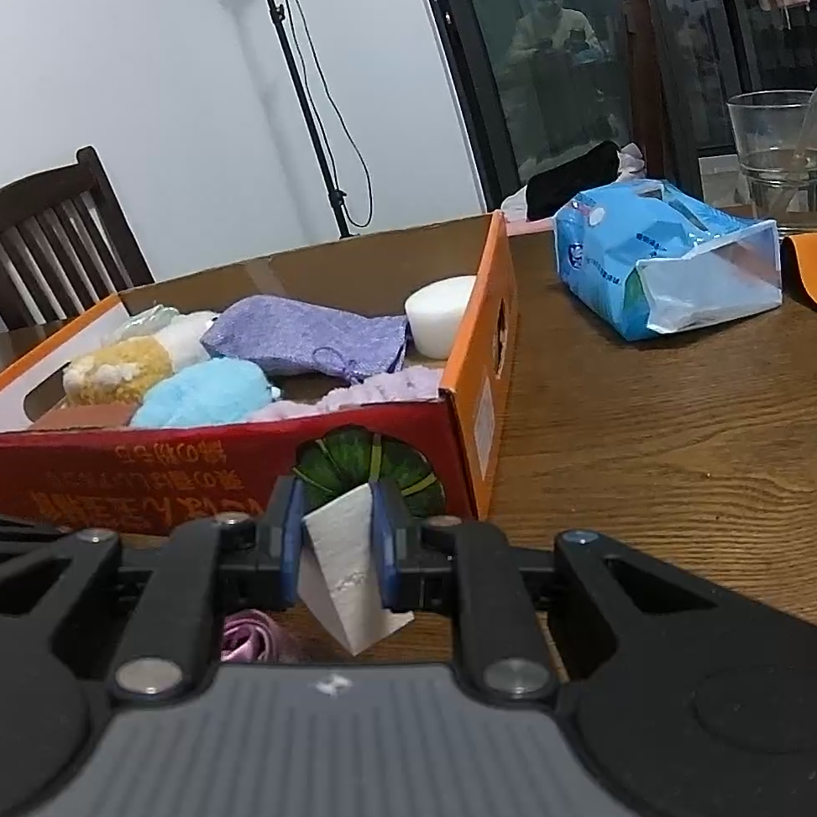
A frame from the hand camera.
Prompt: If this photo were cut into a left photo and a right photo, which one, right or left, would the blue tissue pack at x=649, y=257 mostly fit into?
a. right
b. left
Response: a.

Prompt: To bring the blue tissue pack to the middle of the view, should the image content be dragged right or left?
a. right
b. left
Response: b.

